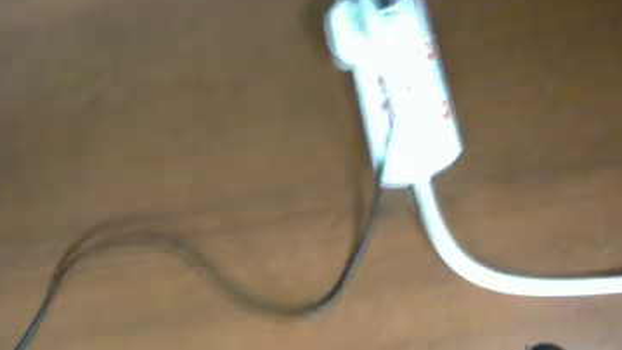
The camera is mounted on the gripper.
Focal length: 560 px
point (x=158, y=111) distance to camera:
52.6cm
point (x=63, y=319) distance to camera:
47.5cm
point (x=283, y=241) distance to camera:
48.0cm
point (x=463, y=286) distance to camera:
46.0cm
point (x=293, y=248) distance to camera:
47.8cm
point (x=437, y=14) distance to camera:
52.9cm
